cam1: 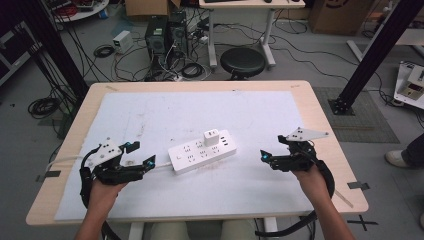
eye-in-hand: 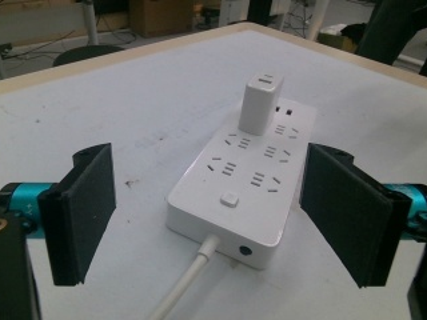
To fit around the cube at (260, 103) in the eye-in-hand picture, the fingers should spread 3.3 centimeters.
